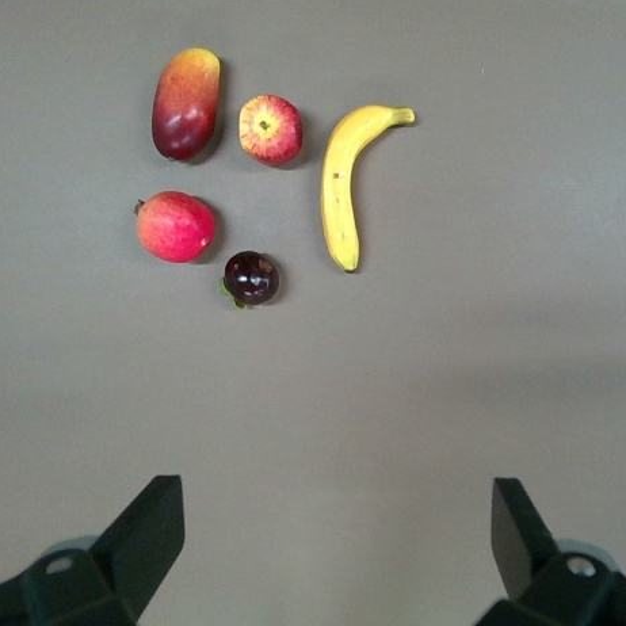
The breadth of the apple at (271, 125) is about 6 centimetres.
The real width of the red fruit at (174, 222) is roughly 8 centimetres.
